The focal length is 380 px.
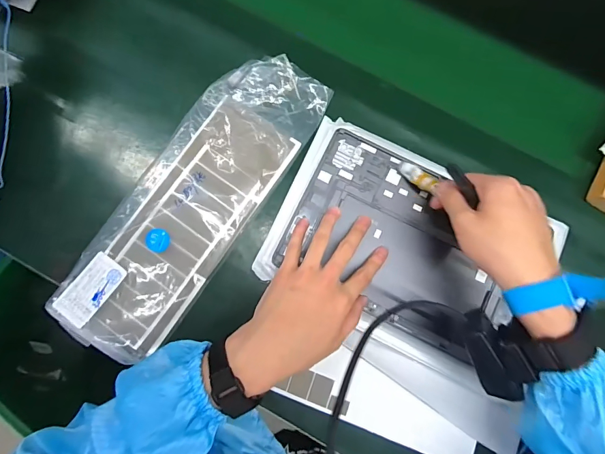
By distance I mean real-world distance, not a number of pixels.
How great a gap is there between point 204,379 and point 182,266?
0.127m

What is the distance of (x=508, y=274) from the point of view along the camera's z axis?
30.3 cm

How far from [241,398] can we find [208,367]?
0.126ft

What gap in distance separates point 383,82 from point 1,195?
0.458 metres

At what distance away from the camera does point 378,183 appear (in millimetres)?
418

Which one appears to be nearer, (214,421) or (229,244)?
(214,421)

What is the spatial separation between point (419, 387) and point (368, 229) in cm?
17.3

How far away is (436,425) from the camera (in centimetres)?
42.2

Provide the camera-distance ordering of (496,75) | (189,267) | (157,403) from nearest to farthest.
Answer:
(157,403), (189,267), (496,75)

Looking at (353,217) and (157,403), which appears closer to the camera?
(157,403)

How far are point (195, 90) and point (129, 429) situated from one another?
35.9cm

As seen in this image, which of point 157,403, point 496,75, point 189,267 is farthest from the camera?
point 496,75

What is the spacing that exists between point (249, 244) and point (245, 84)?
0.621 ft

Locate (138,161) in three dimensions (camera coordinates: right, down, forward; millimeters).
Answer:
(-189, -76, 423)

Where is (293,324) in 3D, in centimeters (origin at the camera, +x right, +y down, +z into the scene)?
(-0.8, 8.3, 33.2)

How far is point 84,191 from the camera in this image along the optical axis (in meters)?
0.416

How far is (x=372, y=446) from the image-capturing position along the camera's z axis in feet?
1.336

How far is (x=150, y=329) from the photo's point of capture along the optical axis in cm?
40.2

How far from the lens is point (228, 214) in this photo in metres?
0.413

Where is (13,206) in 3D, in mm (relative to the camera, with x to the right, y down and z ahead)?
(-323, -23, 406)

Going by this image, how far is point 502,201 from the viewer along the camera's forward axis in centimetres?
31.7

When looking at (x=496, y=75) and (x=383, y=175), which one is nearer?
(x=383, y=175)

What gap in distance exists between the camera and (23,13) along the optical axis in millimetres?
425
